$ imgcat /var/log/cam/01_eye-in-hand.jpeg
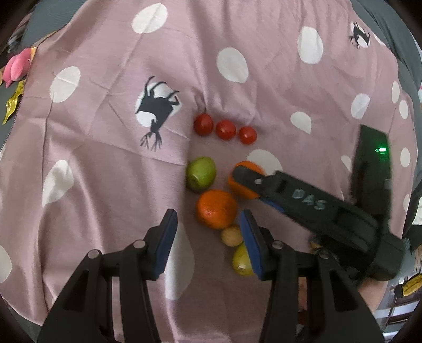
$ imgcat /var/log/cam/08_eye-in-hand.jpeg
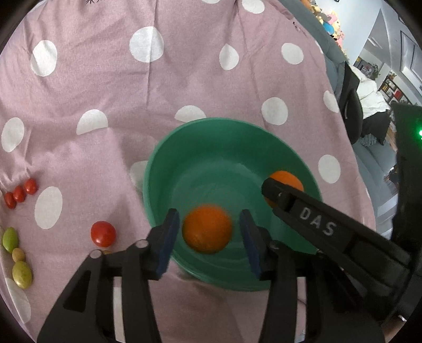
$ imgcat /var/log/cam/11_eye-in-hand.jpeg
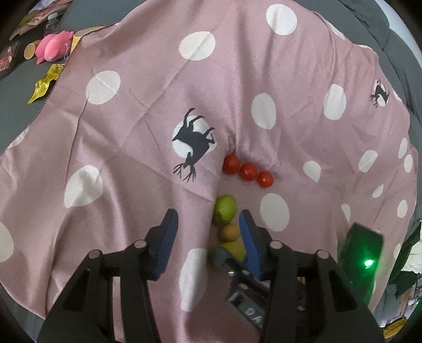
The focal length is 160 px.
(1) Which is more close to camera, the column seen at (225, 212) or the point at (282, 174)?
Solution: column seen at (225, 212)
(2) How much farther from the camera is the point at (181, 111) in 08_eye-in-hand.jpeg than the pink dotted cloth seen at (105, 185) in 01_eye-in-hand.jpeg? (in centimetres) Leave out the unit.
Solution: 16.6
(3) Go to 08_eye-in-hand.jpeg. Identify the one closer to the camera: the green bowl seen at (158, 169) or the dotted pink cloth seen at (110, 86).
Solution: green bowl
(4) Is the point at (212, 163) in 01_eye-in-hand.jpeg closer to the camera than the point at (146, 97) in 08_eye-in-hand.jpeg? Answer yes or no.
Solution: yes
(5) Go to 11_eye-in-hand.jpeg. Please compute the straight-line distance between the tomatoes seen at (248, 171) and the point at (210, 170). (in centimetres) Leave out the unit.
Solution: 7.5
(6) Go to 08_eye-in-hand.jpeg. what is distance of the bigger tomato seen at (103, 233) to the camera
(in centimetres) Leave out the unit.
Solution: 13.6
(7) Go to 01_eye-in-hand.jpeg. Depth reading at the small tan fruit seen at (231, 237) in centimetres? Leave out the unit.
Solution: 15.2
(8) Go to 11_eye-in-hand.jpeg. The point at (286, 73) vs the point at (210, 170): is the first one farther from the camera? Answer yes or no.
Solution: yes
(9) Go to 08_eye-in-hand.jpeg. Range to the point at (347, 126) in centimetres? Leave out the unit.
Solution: 63.5
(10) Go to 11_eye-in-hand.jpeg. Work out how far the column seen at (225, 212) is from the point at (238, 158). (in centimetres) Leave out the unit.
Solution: 10.0
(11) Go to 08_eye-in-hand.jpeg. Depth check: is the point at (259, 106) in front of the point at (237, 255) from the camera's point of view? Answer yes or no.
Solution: no
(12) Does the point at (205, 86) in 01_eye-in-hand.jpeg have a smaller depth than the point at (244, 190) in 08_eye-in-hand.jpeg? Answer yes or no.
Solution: yes
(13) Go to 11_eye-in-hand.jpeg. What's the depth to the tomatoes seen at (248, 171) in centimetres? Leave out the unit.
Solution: 25.1
